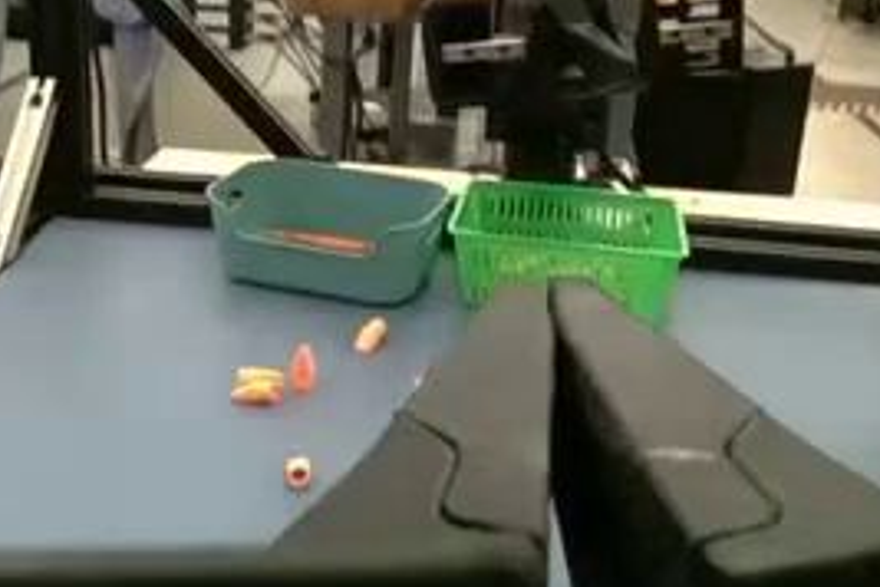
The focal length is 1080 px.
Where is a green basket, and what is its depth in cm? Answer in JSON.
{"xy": [608, 219], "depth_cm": 77.1}
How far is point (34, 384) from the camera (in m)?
0.581
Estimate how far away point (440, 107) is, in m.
0.639
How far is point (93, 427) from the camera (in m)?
0.544
